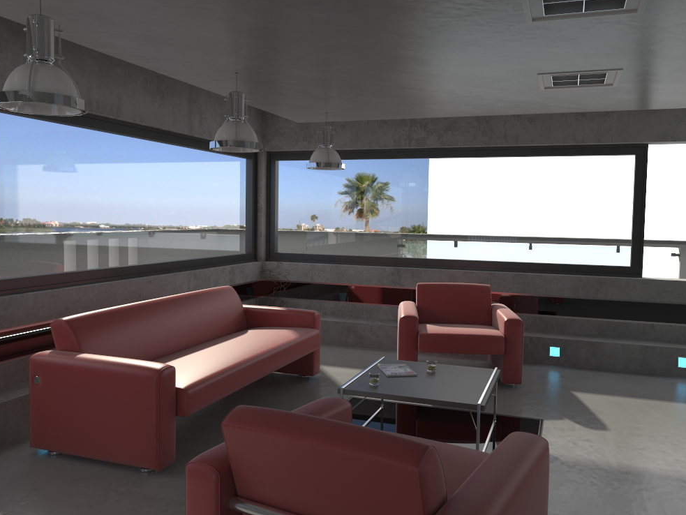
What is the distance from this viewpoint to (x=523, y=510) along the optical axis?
2.25 meters

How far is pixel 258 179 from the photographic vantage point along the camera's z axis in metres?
8.36

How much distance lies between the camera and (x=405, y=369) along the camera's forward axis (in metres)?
4.75

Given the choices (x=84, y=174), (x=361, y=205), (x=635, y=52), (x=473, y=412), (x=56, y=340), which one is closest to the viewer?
(x=635, y=52)

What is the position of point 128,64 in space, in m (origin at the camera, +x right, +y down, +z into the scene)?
(-1.99, -1.79, 5.75)

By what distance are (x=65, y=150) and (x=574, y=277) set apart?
5430 mm

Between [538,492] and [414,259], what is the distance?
214 inches

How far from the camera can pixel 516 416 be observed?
5.04 meters

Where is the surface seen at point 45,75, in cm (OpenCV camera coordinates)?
(-133, -82, 278)

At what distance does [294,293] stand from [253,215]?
3.87 feet

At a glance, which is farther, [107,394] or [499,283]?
[499,283]

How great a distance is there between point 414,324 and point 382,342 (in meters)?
1.65

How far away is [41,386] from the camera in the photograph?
4033 mm

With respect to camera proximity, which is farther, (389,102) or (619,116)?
(619,116)

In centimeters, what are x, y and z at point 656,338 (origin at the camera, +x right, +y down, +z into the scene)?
(345, 89, 680)

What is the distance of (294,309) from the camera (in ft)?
20.1

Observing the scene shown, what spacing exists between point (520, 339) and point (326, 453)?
4.13 metres

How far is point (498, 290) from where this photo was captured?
735 centimetres

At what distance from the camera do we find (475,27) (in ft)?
11.0

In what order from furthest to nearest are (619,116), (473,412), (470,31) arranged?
(619,116), (473,412), (470,31)

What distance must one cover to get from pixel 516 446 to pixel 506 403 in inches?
117

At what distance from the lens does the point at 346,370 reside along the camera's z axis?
21.2ft

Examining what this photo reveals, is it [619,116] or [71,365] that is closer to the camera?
[71,365]
